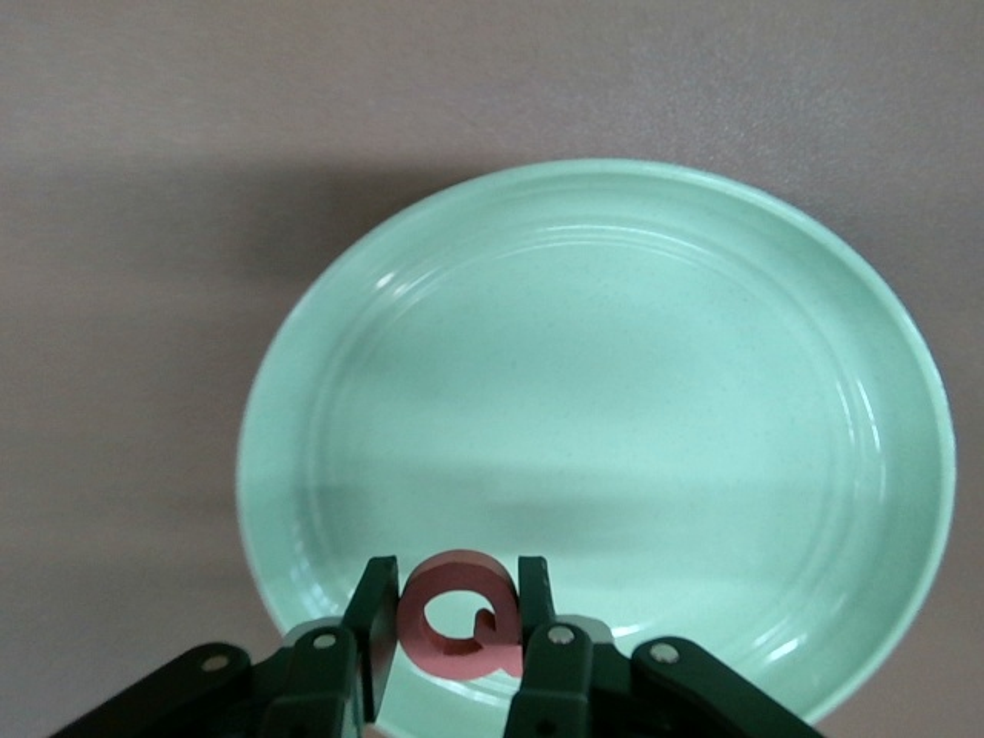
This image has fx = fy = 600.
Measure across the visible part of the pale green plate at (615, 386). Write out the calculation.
Actual span ≈ 18.4 cm
Opposite edges: (264, 361), (953, 480)
Span in pixels = √((953 − 264)² + (480 − 361)²) = 699 px
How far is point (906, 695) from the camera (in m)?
0.208
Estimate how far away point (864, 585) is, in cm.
17.6
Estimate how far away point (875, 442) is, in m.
0.168
